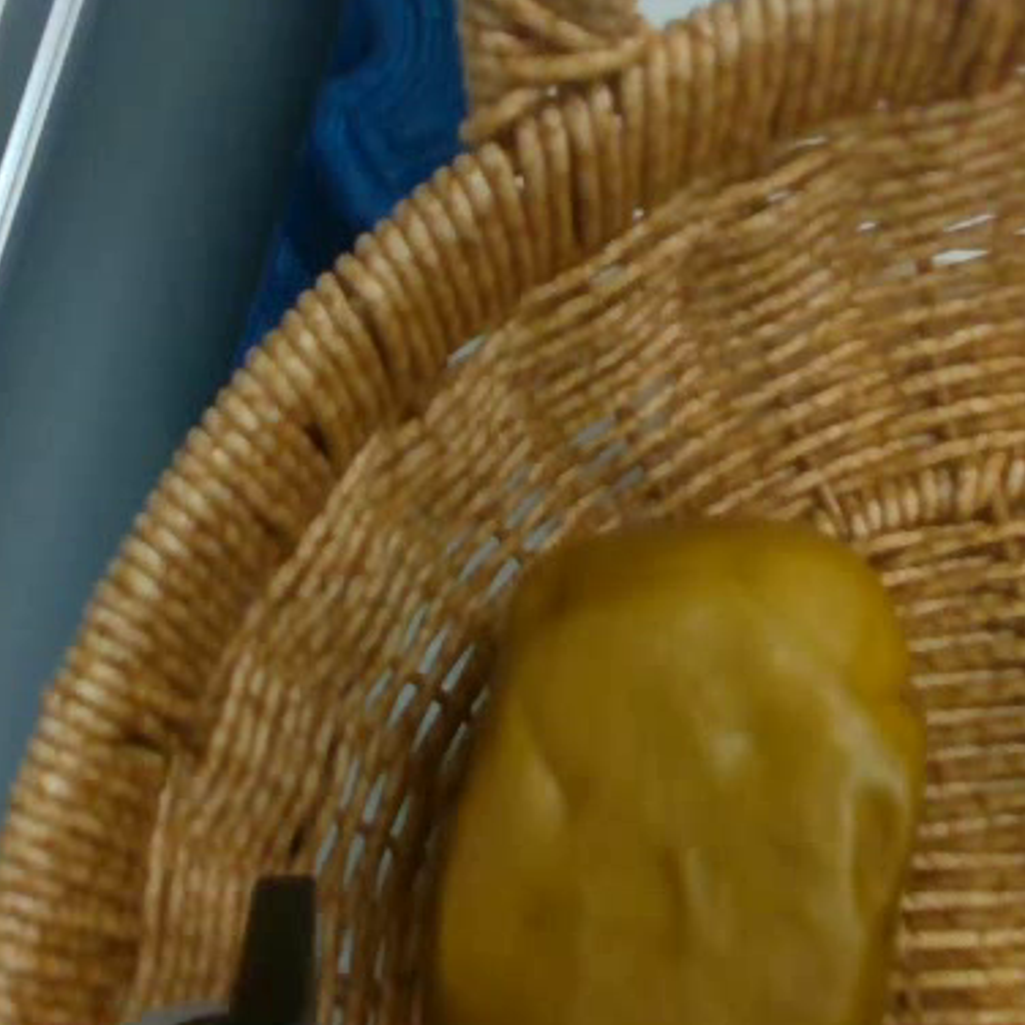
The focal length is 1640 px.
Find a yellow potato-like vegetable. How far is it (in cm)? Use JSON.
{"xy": [691, 849], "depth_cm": 18.1}
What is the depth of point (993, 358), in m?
0.217
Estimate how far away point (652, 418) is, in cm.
21.6
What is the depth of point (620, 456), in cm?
21.7
